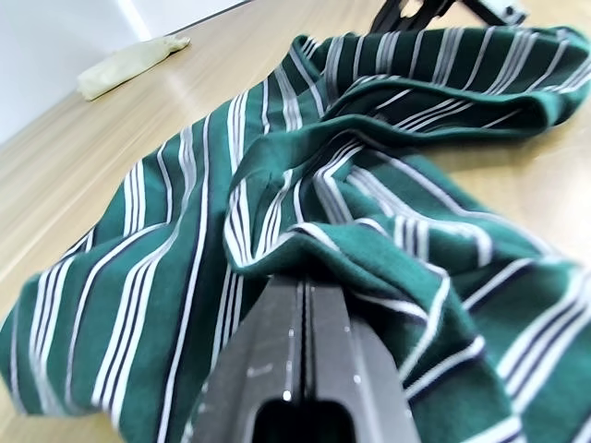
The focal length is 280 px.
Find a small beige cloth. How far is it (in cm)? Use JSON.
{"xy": [138, 57], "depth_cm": 51.0}
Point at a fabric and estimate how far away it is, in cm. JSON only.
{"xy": [140, 294], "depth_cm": 9.5}
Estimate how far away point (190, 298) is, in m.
0.094
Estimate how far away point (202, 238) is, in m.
0.105
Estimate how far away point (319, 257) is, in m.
0.070
